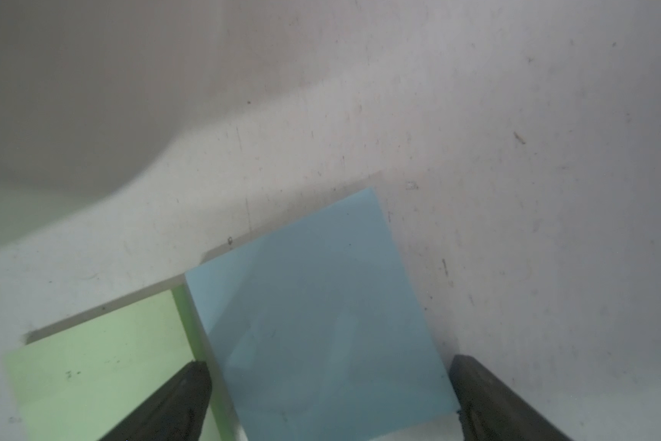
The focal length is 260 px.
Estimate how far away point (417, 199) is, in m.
0.096
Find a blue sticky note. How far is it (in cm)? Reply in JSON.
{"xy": [317, 309], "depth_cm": 9.1}
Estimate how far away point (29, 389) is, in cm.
10.5
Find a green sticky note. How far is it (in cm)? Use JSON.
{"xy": [95, 380], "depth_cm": 10.3}
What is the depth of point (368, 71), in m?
0.096
